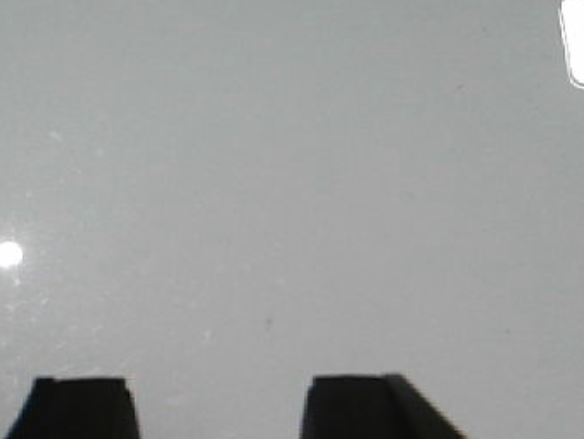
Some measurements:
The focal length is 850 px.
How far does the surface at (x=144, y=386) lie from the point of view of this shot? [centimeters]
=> 35.9 cm
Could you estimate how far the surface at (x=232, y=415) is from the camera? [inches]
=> 14.1 in
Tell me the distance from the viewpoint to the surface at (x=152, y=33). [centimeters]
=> 48.1 cm
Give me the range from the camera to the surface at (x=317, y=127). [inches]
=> 17.9 in
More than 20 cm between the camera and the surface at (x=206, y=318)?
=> yes
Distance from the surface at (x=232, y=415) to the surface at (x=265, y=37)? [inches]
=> 9.0 in
